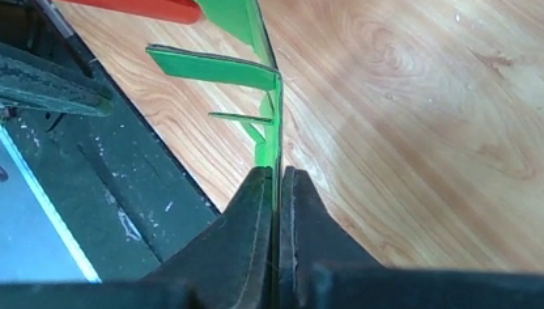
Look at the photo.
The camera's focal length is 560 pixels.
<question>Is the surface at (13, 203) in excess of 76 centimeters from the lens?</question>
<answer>no</answer>
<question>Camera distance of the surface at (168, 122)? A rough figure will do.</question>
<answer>approx. 45 centimeters</answer>
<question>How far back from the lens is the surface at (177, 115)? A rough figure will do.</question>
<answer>approx. 44 centimeters</answer>
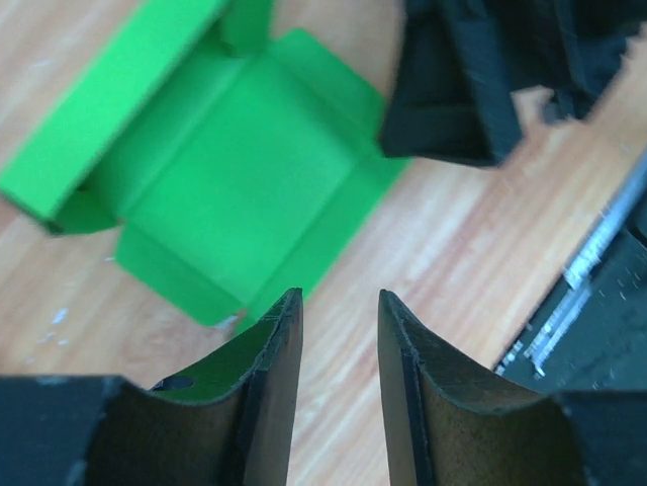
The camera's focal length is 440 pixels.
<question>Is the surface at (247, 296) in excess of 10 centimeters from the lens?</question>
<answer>yes</answer>
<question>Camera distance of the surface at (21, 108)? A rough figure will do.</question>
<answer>approx. 23 centimeters</answer>
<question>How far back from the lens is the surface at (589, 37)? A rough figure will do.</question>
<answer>approx. 14 centimeters</answer>
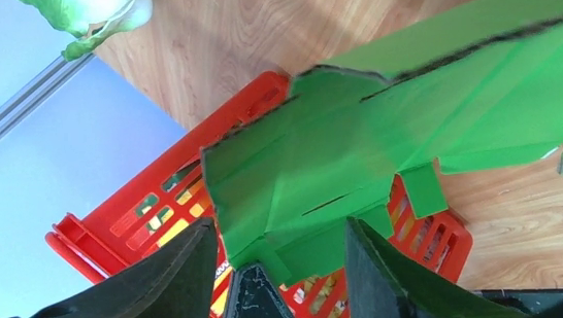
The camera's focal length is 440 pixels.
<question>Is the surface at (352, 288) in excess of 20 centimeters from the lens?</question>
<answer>no</answer>
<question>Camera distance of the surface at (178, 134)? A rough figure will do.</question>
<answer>approx. 86 centimeters</answer>
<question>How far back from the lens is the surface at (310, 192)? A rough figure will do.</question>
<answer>approx. 17 centimeters</answer>
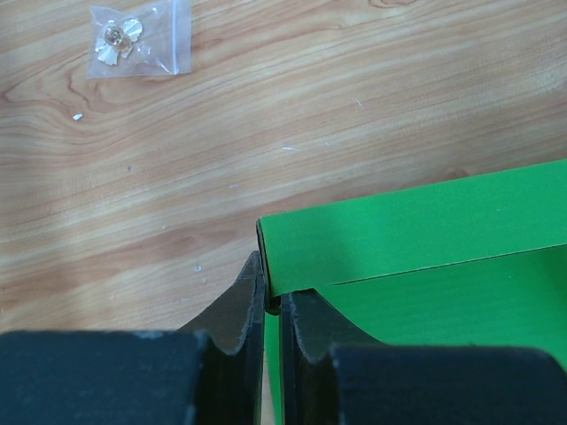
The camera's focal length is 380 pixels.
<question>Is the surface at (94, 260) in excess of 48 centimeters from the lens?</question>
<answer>no</answer>
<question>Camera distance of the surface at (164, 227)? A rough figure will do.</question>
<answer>approx. 19 centimeters</answer>
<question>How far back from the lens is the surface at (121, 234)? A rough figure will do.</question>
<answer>approx. 20 centimeters</answer>
